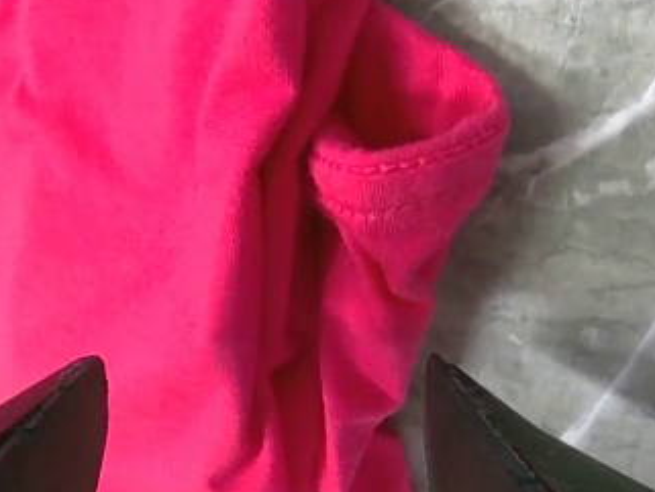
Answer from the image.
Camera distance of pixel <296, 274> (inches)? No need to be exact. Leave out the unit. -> 6
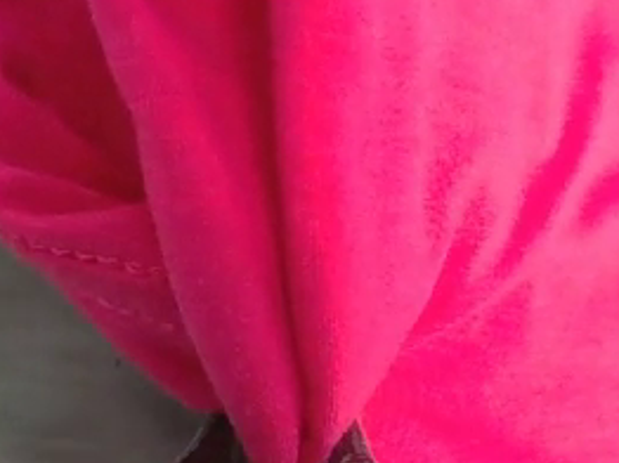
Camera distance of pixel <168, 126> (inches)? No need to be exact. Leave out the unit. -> 5
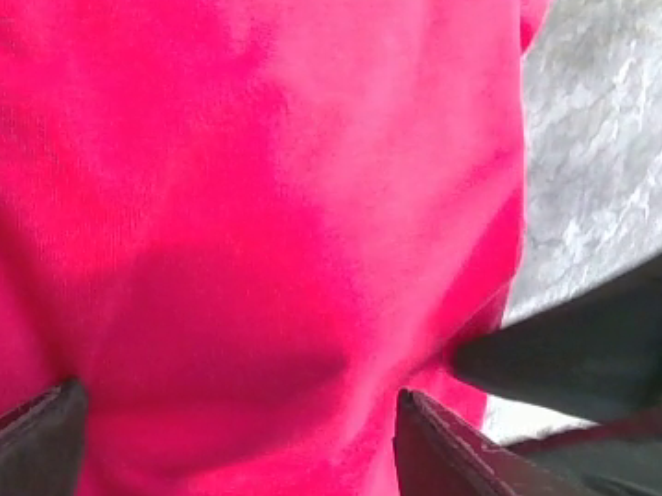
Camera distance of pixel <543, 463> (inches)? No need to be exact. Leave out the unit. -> 7
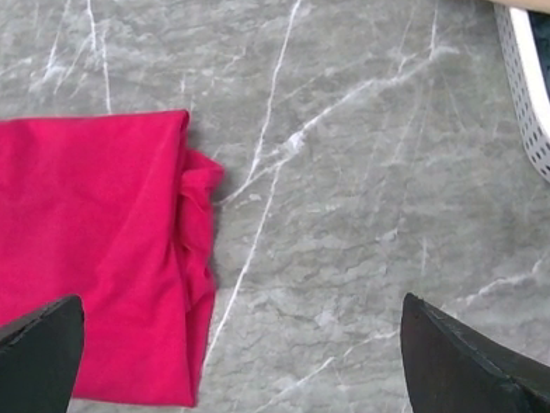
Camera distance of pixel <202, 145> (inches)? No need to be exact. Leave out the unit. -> 18
